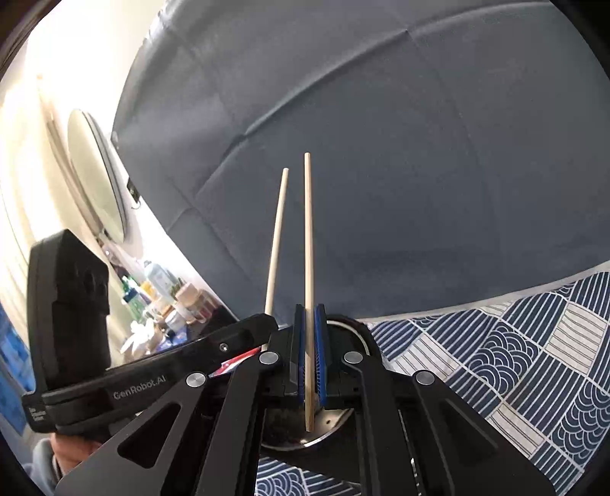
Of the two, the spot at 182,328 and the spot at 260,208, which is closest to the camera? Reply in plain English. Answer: That's the spot at 260,208.
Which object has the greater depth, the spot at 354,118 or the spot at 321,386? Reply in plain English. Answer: The spot at 354,118 is further.
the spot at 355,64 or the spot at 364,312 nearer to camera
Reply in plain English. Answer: That's the spot at 355,64.
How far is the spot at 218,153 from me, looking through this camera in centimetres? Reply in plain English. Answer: Looks like 28.0 centimetres.
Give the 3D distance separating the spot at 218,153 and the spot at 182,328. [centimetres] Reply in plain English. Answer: Looks like 52.9 centimetres.
